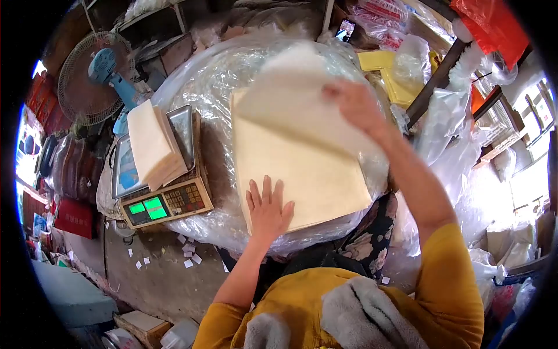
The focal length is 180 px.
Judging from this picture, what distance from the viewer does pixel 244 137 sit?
1.639ft

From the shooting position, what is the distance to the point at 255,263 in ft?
1.180

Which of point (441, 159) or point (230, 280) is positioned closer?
point (230, 280)

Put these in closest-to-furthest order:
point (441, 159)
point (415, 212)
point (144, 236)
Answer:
point (415, 212)
point (441, 159)
point (144, 236)

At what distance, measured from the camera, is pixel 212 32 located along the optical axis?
652 millimetres

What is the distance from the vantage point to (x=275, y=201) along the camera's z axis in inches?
17.85

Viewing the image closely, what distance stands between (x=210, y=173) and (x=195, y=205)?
0.369ft

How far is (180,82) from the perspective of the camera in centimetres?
60.0

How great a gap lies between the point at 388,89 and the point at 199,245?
45.06 inches

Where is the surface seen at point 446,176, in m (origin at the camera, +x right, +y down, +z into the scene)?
(0.707, 0.025, 0.574)

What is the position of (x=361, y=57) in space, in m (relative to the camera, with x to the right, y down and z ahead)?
(0.315, -0.500, 0.628)

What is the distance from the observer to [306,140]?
19.63 inches

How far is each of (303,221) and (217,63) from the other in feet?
2.450

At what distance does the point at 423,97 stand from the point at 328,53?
441mm

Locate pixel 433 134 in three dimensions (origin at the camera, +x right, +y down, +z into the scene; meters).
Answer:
(0.342, -0.087, 0.317)

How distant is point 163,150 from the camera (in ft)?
1.066

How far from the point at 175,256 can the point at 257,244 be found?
76.9 cm

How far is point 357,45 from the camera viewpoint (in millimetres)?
716

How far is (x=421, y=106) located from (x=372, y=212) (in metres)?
0.373

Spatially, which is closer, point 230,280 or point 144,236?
point 230,280

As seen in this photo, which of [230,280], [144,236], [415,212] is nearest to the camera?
[415,212]

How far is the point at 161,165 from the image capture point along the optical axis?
0.329 meters
